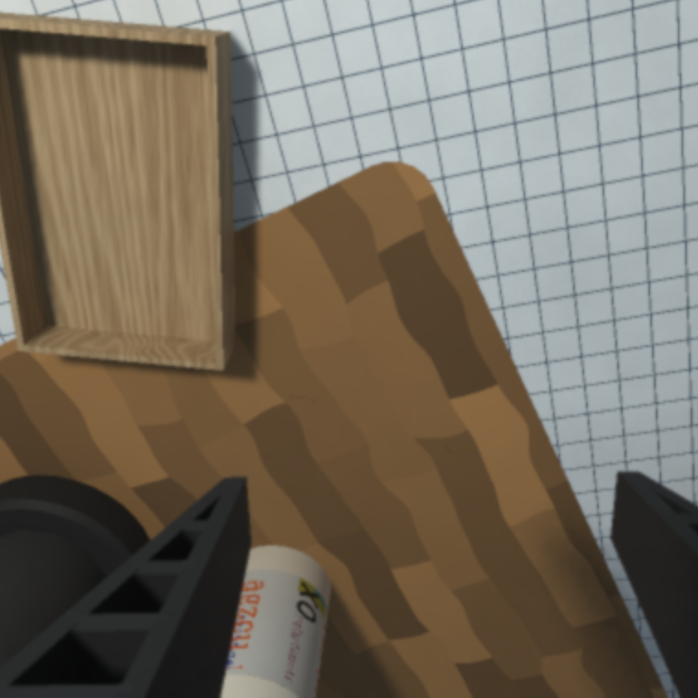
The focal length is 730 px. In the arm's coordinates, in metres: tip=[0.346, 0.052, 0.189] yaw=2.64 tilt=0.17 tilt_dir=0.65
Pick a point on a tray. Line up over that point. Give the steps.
Tray: pixel (111, 184)
Spot straight below the gripper: (426, 221)
Error right in the image ≈ -0.114 m
Error up in the image ≈ 0.014 m
Image right, in the arm's axes = (cos(yaw), sin(yaw)) = (cos(2.64), sin(2.64)) = (-0.877, 0.481)
Image up, in the arm's axes = (-sin(yaw), cos(yaw)) = (-0.481, -0.877)
Move = error right × image right + error up × image up = -0.114 × (-0.877, 0.481) + 0.014 × (-0.481, -0.877) = (0.093, -0.067) m
New position = tip + move = (0.346, 0.052) + (0.093, -0.067) = (0.439, -0.015) m
Length of the move = √(0.093² + (-0.067)²) = 0.115 m
Lined up before the move (within 0.02 m)? 0.115 ≥ 0.02, so no
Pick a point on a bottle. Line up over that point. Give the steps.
Bottle: pixel (278, 627)
Spot straight below the gripper: (426, 221)
Error right in the image ≈ -0.058 m
Error up in the image ≈ -0.161 m
Image right, in the arm's axes = (cos(yaw), sin(yaw)) = (cos(2.64), sin(2.64)) = (-0.877, 0.481)
Image up, in the arm's axes = (-sin(yaw), cos(yaw)) = (-0.481, -0.877)
Move = error right × image right + error up × image up = -0.058 × (-0.877, 0.481) + (-0.161) × (-0.481, -0.877) = (0.128, 0.113) m
New position = tip + move = (0.346, 0.052) + (0.128, 0.113) = (0.474, 0.165) m
Length of the move = √(0.128² + 0.113²) = 0.171 m
Lined up before the move (within 0.02 m)? 0.171 ≥ 0.02, so no
